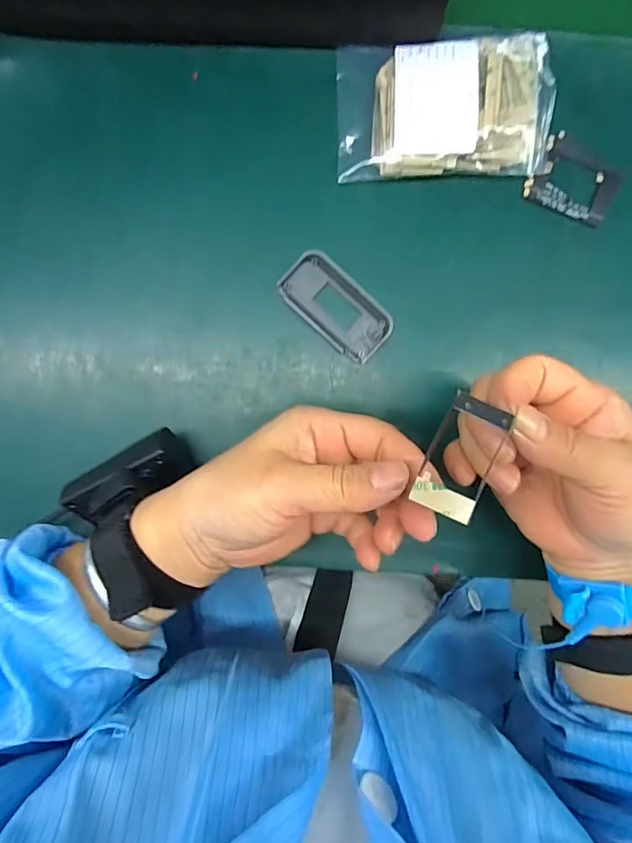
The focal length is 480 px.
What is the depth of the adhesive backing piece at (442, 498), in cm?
20.4
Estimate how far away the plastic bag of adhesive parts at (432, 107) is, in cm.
30.1
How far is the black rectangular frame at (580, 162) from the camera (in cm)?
31.4
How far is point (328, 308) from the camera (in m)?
0.308
